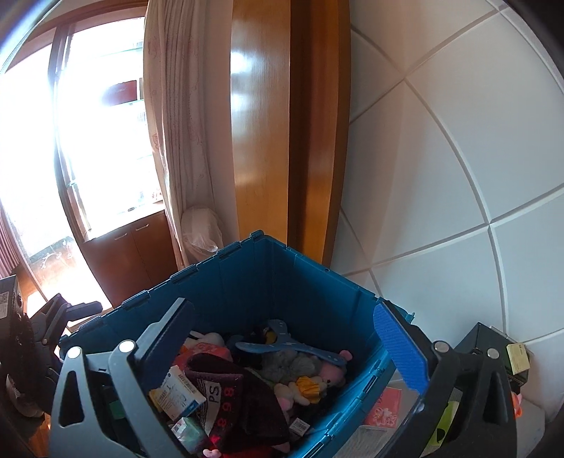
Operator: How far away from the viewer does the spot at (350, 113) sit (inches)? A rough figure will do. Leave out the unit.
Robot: 21
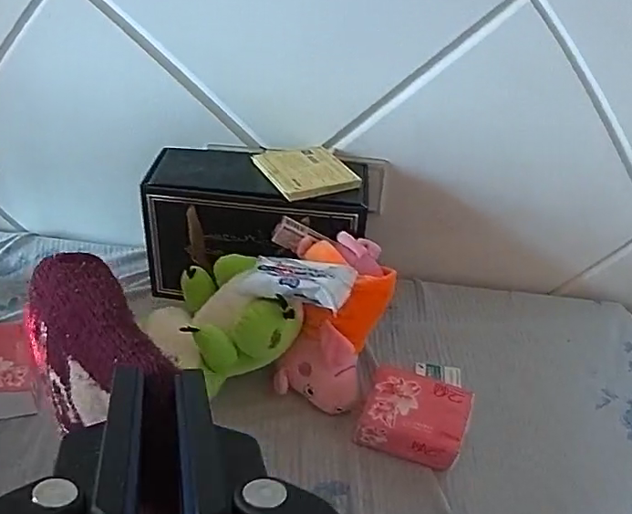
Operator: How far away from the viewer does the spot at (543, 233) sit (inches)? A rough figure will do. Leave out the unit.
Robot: 32
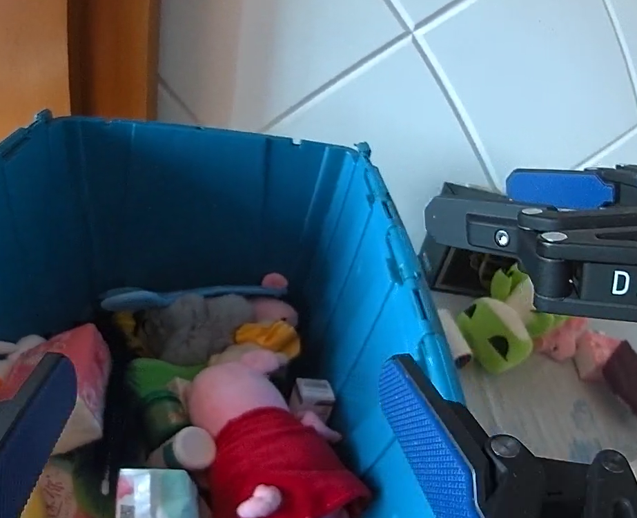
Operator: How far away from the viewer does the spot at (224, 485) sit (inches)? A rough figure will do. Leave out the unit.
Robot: 10
